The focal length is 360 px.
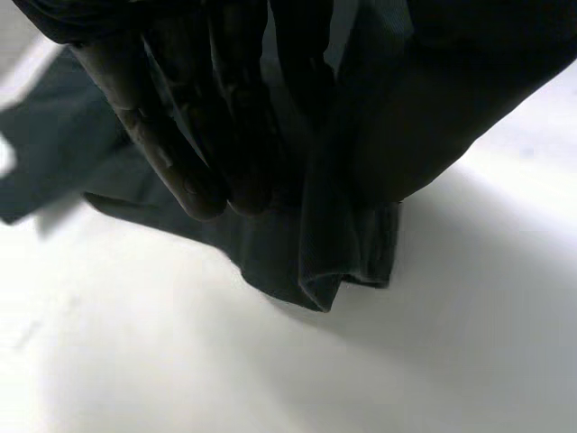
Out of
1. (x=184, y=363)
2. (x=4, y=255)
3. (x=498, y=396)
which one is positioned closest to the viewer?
(x=498, y=396)

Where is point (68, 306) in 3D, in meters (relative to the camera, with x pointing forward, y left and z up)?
(0.279, 0.175, -0.069)

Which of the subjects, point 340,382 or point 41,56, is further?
point 41,56

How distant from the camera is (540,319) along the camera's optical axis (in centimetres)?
20.0

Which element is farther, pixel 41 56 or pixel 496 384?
pixel 41 56

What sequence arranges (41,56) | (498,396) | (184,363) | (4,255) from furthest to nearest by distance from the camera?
(41,56)
(4,255)
(184,363)
(498,396)

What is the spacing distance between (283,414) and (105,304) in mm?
160

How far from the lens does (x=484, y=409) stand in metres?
0.189

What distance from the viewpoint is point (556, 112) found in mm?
249

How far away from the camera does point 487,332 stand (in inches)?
8.03

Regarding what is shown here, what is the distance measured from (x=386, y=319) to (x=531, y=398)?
8.3cm

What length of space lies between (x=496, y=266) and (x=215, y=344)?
0.615 ft

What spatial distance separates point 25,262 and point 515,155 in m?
0.401

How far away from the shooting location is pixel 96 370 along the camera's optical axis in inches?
9.94

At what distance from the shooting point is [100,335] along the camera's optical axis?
26.3cm

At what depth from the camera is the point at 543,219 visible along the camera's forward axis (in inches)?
8.75

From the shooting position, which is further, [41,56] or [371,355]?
[41,56]

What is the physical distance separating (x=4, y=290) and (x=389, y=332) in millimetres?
314

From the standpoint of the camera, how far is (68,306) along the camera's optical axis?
0.280m

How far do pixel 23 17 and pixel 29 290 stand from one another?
0.547 metres

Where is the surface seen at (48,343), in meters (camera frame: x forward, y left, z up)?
(0.270, 0.186, -0.096)

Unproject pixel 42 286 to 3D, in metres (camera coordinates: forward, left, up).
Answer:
(0.293, 0.206, -0.056)

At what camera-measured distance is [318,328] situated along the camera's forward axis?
0.227 m
